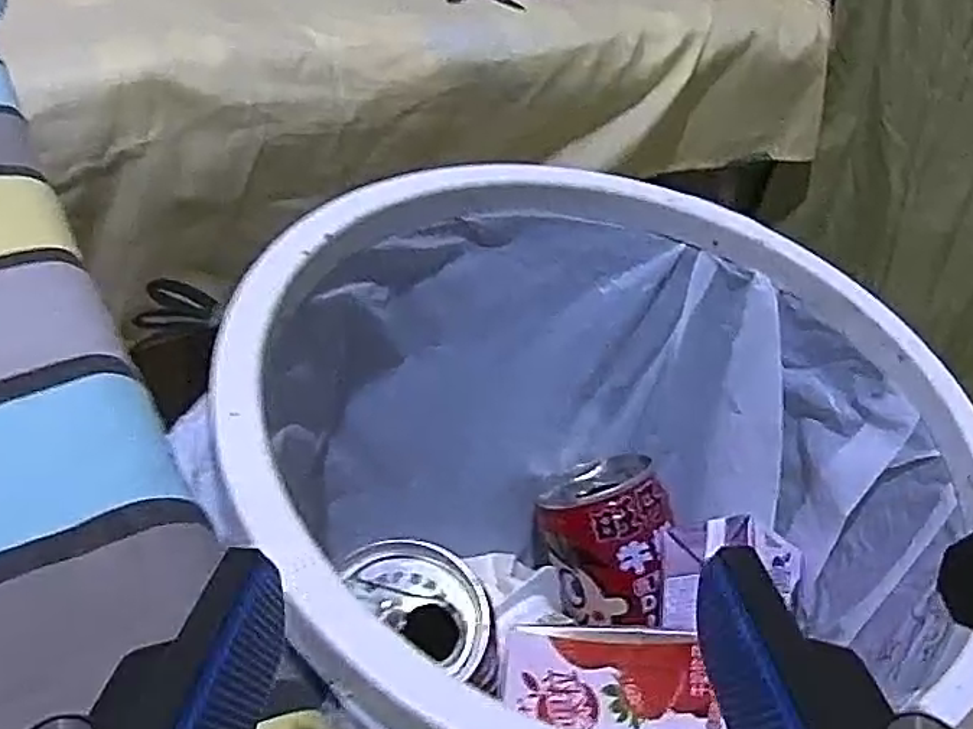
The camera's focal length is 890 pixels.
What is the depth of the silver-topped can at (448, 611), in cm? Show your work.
Physical span ≈ 4.5 cm
Edge pixels: (368, 547), (495, 649)
Span in pixels = √((495 − 368)² + (649 − 547)²) = 163 px
Distance from the camera = focal length × physical span / span in pixels = 890 × 4.5 / 163 = 24.6 cm
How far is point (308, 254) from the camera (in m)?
0.260
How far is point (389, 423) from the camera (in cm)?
33.0
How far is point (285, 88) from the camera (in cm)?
55.8
